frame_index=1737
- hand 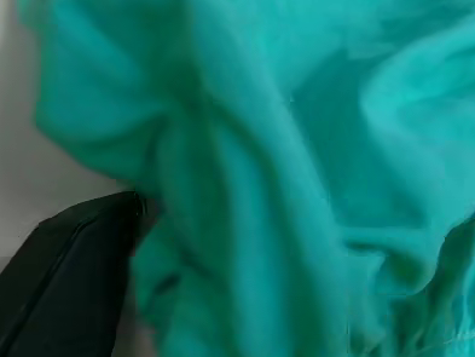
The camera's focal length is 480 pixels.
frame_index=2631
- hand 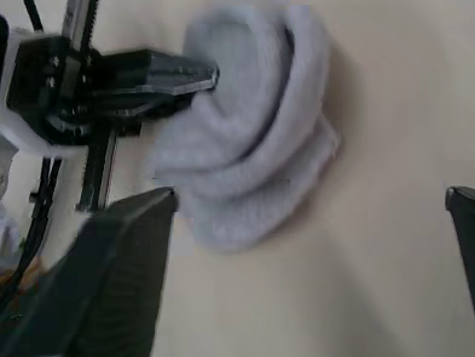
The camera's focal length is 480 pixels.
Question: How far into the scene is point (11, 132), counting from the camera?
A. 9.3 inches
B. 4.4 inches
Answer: A

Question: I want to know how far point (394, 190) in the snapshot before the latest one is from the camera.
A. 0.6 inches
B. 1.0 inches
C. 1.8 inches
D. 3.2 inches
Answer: D

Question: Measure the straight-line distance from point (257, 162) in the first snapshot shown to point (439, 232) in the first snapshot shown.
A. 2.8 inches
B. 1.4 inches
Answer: B

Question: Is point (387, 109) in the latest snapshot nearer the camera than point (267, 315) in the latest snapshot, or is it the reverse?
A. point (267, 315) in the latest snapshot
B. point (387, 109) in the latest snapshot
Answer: B

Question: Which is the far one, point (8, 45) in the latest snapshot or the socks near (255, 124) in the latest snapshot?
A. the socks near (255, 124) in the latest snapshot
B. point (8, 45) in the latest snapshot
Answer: B

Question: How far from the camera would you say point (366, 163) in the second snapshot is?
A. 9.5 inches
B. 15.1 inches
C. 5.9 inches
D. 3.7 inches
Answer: C

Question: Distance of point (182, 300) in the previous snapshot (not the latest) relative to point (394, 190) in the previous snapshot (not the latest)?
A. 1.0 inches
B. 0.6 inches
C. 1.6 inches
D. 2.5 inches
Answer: C

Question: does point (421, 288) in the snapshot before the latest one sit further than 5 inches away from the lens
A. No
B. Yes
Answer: A

